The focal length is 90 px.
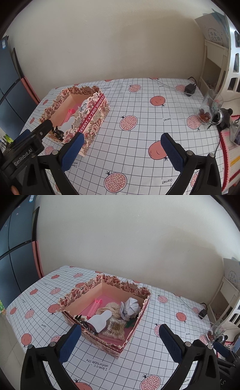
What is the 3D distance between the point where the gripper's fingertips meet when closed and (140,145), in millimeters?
170

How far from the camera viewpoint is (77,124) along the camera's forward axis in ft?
0.765

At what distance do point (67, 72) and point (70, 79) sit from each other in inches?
2.68

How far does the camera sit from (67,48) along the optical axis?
0.517 m

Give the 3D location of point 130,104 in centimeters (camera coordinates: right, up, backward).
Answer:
(3.7, 0.6, -39.9)

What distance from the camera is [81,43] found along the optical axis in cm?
48.3

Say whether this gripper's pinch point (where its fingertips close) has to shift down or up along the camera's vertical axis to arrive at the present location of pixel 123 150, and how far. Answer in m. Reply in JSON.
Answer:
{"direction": "down", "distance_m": 0.102}

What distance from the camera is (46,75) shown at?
2.478 ft

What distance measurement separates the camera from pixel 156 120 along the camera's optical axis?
1.041ft

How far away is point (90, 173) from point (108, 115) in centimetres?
23.8

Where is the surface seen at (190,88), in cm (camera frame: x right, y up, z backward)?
(32.4, 8.3, -34.4)

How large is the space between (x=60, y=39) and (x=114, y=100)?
66.0cm

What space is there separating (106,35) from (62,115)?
522 millimetres

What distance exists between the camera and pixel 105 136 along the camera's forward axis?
31.1 centimetres

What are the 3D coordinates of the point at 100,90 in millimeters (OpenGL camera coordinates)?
(-76, 56, -324)

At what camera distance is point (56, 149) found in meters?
0.291

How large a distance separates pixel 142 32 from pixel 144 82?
0.301 m

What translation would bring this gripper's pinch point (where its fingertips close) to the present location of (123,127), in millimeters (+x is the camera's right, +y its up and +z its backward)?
(6, -40, -195)

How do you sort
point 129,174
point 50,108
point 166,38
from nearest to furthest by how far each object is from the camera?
point 129,174
point 50,108
point 166,38

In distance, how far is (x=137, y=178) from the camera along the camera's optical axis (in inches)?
7.57

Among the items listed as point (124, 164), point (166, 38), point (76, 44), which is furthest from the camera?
point (76, 44)

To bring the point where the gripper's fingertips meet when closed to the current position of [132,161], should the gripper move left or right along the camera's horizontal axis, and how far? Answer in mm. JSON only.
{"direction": "right", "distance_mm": 30}

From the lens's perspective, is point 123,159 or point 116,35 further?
point 116,35

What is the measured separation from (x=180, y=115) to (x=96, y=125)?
32.0 cm

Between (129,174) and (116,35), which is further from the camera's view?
(116,35)

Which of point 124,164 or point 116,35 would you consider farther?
point 116,35

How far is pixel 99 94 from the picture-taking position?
32.1cm
